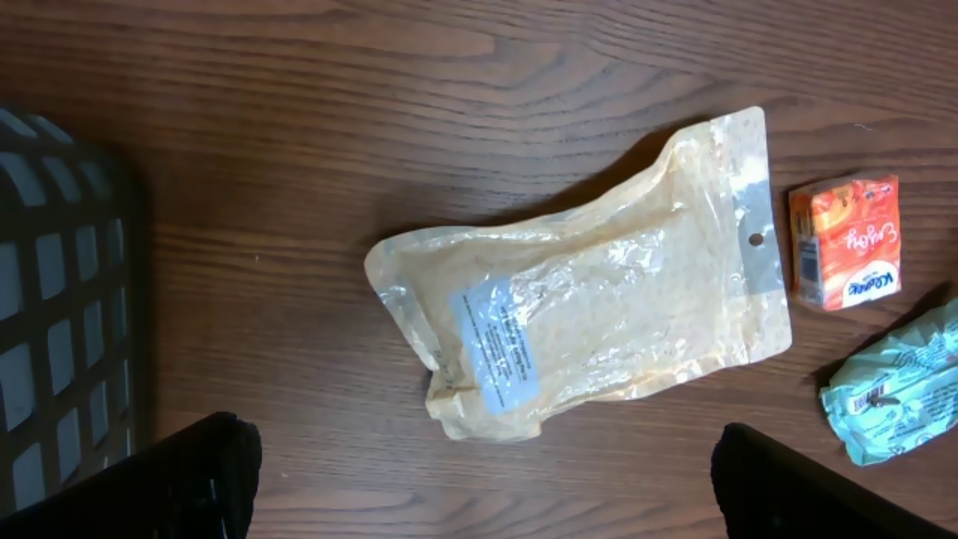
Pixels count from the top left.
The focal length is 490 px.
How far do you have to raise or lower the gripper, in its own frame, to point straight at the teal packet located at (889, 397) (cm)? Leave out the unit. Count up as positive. -14.5
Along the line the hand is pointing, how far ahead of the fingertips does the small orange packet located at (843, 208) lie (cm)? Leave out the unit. 19.7
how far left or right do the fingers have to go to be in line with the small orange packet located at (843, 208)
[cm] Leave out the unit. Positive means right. 21.1
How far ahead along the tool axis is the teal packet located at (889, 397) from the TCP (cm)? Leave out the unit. 18.1
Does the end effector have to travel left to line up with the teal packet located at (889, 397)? no
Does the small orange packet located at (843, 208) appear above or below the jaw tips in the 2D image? above
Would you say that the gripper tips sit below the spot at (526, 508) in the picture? no
